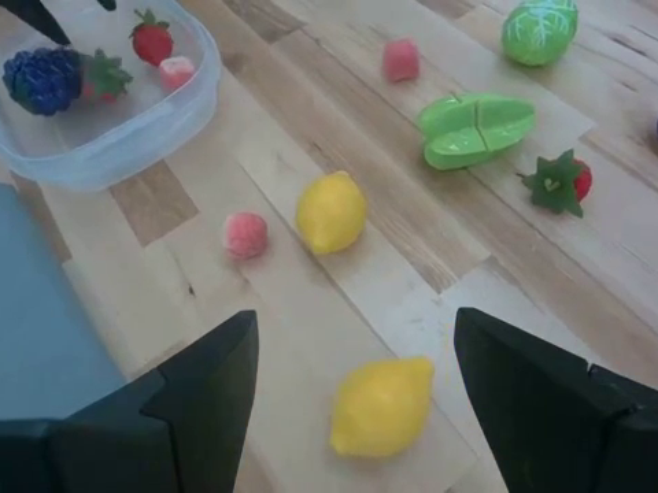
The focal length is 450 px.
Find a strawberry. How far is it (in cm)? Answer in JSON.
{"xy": [151, 36], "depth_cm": 35.8}
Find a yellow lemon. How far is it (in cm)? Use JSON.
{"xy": [383, 397], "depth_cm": 21.1}
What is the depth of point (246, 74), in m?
0.373
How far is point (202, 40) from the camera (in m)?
0.332
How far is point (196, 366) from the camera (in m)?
0.074
